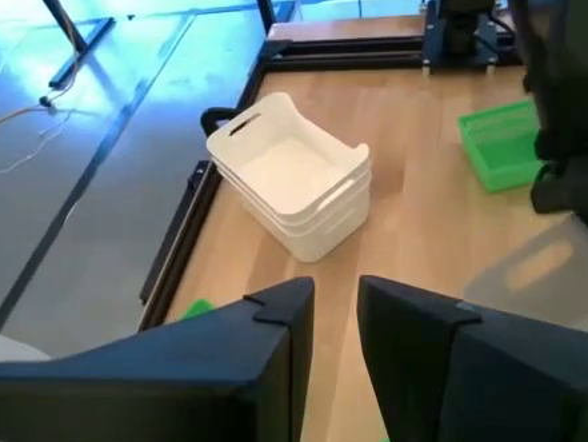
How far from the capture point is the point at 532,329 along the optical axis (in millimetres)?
63

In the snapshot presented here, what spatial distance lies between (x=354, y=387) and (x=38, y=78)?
3.384 meters

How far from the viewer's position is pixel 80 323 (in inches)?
66.79

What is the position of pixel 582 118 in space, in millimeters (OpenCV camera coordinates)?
(205, -73, 303)

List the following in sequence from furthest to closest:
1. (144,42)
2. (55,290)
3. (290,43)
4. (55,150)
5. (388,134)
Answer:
(144,42)
(55,150)
(55,290)
(290,43)
(388,134)

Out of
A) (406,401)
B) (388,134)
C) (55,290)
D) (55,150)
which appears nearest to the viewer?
(406,401)

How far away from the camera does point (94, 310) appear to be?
1728 millimetres

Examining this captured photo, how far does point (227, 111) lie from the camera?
2.474 ft

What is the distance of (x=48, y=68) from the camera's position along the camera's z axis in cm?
309.3

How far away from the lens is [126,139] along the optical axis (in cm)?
242.8

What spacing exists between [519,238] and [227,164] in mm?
395

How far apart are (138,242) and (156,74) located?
1.398 m

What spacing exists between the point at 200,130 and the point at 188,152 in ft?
0.597

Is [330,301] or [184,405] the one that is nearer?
[184,405]

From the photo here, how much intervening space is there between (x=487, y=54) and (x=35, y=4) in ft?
14.481

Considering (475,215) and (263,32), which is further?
(263,32)

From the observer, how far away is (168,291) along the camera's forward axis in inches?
23.87

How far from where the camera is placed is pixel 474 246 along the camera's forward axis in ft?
1.871

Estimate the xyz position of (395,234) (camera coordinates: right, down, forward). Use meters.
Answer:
(0.142, 0.019, 0.607)

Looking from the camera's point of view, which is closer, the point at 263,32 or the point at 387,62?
the point at 387,62

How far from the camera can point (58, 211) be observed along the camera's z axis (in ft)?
7.018

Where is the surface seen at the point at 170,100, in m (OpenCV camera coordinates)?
(-0.745, -0.721, 2.595)

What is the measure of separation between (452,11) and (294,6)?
2.203 meters
